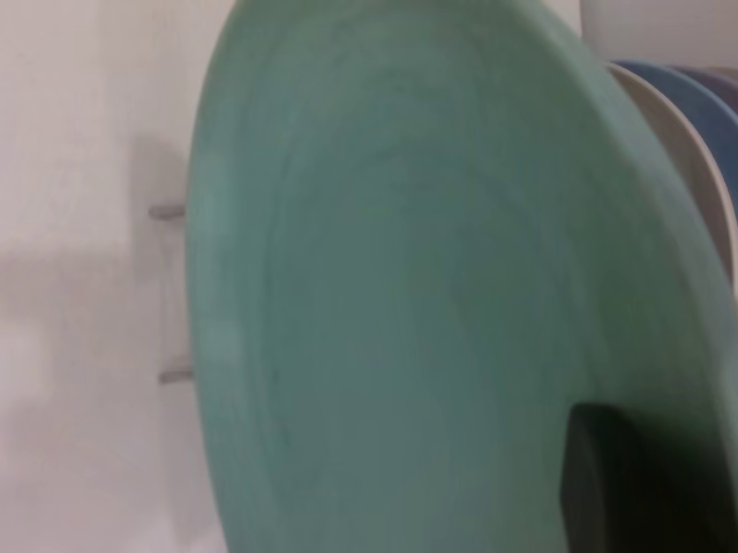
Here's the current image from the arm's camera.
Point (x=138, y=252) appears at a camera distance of 36.5 cm.
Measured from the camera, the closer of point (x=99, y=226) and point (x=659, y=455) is point (x=659, y=455).
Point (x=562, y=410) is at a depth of 14.5 cm.
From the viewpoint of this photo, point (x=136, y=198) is 36.4 cm away.
